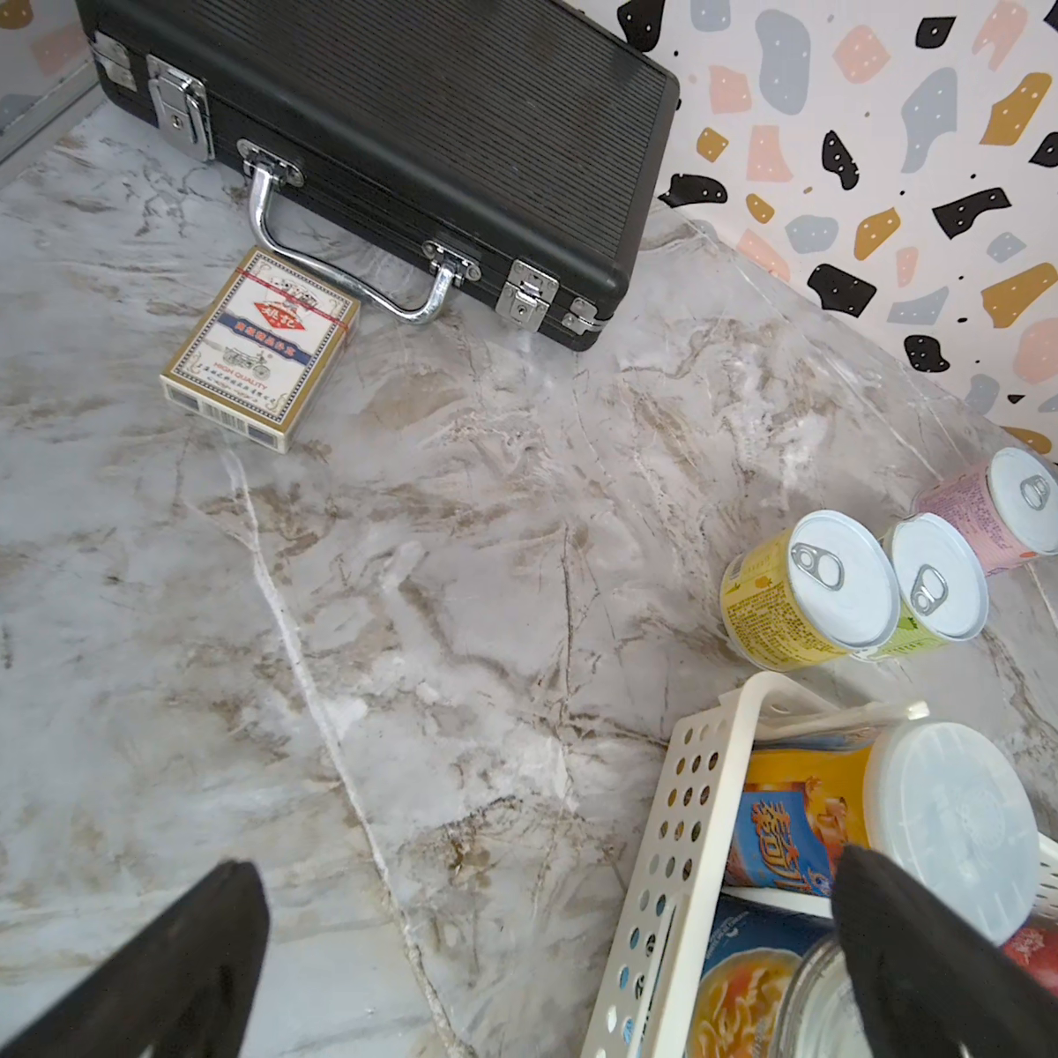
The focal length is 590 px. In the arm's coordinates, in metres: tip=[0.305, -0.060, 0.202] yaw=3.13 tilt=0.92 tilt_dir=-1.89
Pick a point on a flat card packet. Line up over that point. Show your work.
Flat card packet: at (262, 353)
Going straight down, the gripper lands at: (389, 842)
Offset right in the image ≈ -0.084 m
Offset up in the image ≈ 0.205 m
Image right, in the arm's axes = (cos(yaw), sin(yaw)) = (cos(3.13), sin(3.13)) = (-1.000, 0.012)
Image up, in the arm's axes = (-sin(yaw), cos(yaw)) = (-0.012, -1.000)
Move = offset right · image right + offset up · image up = -0.084 · (-1.000, 0.012) + 0.205 · (-0.012, -1.000) = (0.082, -0.206) m
New position = tip + move = (0.305, -0.060) + (0.082, -0.206) = (0.387, -0.266) m
Length of the move = √(0.082² + (-0.206)²) = 0.222 m
Lined up before moving (within 0.02 m)? 0.222 ≥ 0.02, so no
